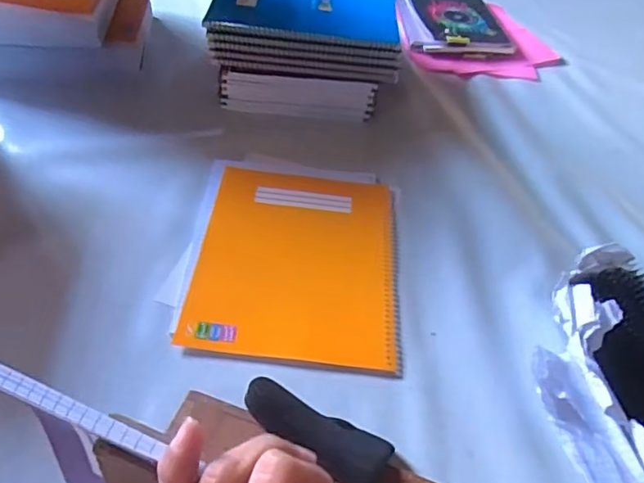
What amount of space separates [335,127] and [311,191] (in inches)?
6.50

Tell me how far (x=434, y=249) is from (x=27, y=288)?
0.411 metres

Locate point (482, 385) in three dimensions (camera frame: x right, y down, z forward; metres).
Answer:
(0.143, 0.127, 0.480)

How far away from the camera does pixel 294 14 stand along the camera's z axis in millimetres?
688

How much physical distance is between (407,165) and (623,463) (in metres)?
0.393

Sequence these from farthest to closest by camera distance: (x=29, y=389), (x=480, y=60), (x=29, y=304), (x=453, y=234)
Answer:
(x=480, y=60) > (x=453, y=234) > (x=29, y=304) > (x=29, y=389)

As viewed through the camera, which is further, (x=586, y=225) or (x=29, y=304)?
(x=586, y=225)

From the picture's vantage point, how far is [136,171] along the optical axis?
62.6 cm

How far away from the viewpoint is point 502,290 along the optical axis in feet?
1.819

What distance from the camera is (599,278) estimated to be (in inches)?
21.03

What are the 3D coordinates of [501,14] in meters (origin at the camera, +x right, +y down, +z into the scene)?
(0.331, -0.419, 0.965)

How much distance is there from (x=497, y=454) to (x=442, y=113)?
0.478 metres

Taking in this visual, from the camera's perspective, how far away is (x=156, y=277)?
20.57 inches

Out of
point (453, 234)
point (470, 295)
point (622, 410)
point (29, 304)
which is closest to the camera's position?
point (622, 410)

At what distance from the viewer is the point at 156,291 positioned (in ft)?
1.680

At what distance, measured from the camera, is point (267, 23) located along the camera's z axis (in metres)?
0.666

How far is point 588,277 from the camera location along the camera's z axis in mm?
527

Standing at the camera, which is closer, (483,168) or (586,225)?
(586,225)

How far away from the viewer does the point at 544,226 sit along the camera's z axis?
616 mm

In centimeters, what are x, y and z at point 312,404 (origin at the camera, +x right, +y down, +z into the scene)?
(-0.7, 13.5, 45.0)

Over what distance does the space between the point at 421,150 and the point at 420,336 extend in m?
0.286

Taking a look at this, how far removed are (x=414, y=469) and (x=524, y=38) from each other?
2.491ft

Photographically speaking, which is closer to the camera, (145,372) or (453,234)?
(145,372)
